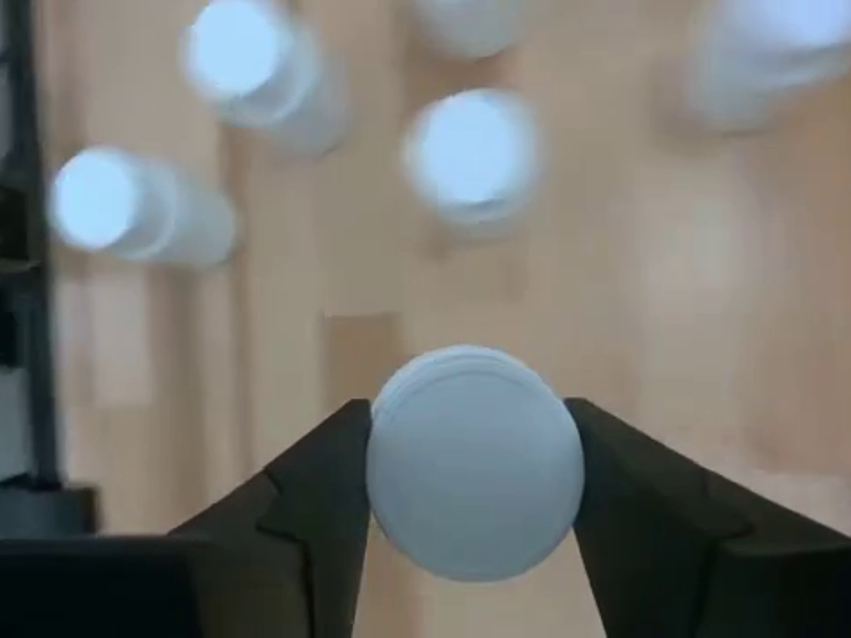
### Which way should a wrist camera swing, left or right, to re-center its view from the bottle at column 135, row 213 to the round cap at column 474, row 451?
right

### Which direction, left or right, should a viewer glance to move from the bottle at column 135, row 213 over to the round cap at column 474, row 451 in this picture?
right

